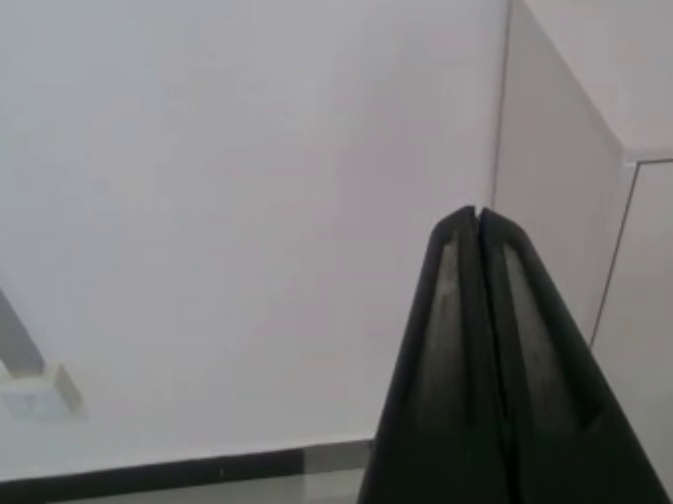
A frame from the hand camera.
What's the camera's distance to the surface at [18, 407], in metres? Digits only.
0.931
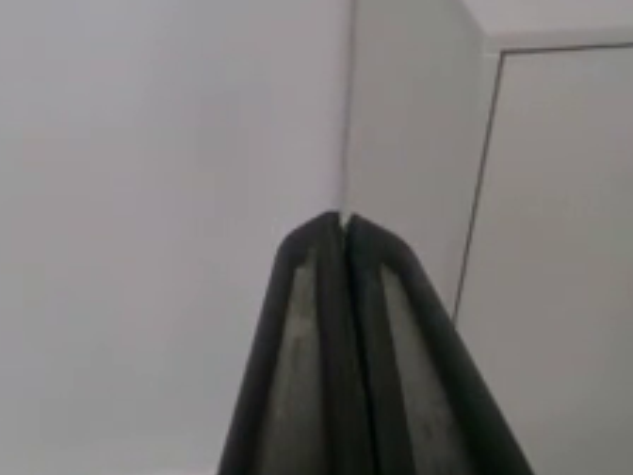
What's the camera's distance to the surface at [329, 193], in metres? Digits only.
0.879
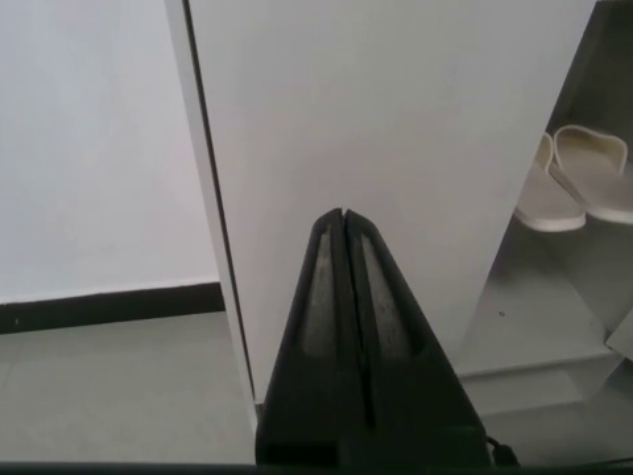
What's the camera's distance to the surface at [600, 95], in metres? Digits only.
0.607
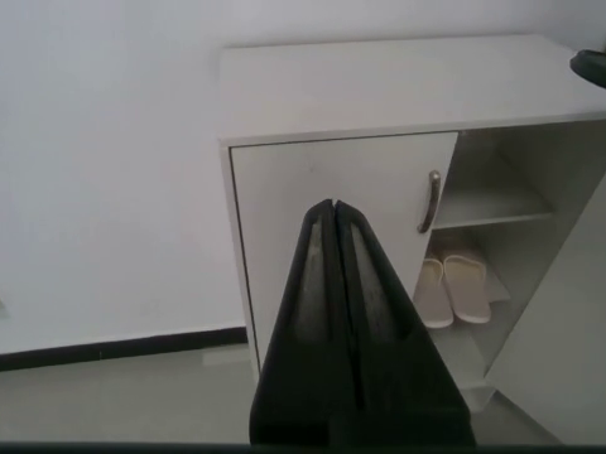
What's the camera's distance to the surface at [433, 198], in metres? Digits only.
0.502
